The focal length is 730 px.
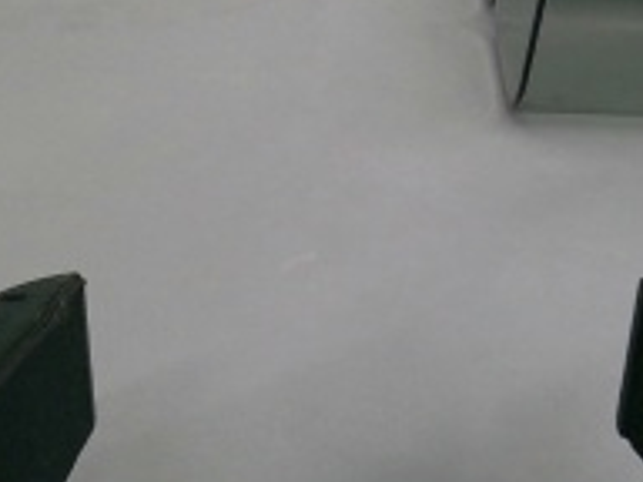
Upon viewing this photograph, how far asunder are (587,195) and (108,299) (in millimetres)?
117

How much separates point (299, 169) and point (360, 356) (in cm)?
6.1

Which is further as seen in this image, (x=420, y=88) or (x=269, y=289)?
(x=420, y=88)

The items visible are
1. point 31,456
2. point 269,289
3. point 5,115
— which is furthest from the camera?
point 5,115

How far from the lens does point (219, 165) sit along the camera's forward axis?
19.0 cm

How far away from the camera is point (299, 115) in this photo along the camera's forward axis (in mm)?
206

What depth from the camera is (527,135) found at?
201mm

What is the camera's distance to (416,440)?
13.3cm

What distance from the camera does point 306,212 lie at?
0.177m

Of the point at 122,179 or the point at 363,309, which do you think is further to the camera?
the point at 122,179

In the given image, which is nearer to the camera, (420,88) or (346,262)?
(346,262)

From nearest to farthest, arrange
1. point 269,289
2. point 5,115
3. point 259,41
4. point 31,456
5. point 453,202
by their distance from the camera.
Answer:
1. point 31,456
2. point 269,289
3. point 453,202
4. point 5,115
5. point 259,41

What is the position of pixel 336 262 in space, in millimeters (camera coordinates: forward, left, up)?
(165, -3, -5)

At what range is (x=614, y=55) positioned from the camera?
19.0 centimetres

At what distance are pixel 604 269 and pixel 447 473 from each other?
0.065 meters

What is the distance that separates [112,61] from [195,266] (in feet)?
0.313

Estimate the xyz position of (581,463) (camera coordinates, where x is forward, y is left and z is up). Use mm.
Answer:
(130, -46, -40)

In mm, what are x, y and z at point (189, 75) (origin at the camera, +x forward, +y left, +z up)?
(221, 40, 50)

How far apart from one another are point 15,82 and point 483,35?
0.148 meters

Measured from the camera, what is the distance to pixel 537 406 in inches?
5.45

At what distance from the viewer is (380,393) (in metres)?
0.140

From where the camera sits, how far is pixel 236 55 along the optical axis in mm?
229

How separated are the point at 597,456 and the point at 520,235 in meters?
0.057
